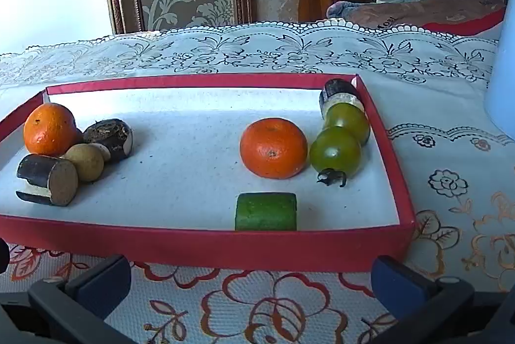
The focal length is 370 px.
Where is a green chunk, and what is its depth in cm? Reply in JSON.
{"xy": [265, 211], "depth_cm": 17.4}
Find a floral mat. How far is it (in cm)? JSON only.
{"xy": [276, 314], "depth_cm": 16.3}
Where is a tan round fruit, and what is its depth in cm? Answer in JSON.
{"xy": [86, 162], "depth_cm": 24.5}
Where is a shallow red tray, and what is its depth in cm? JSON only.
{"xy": [173, 247], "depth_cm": 17.4}
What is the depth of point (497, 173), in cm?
23.5
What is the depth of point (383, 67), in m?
0.422
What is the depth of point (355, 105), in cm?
26.6
